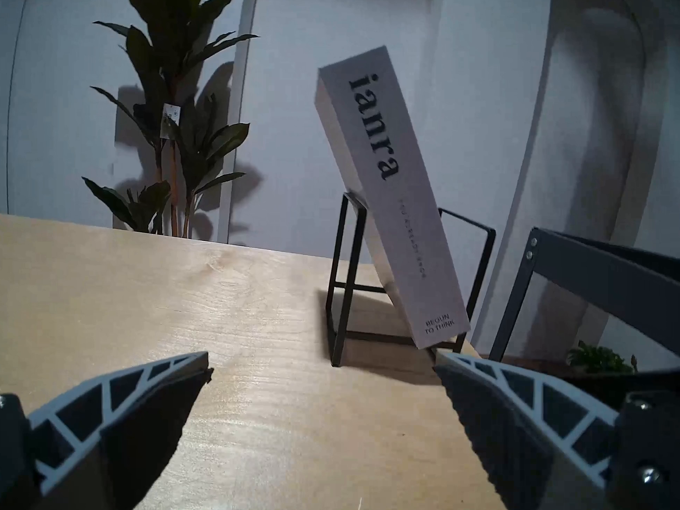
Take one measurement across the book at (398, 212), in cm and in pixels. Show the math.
True span ≈ 21.9 cm
Edges: (344, 60), (444, 339)
Apparent span = √((444 − 344)² + (339 − 60)²) = 296 px
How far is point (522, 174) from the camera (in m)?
1.635
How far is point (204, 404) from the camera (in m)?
0.226
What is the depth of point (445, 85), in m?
1.342
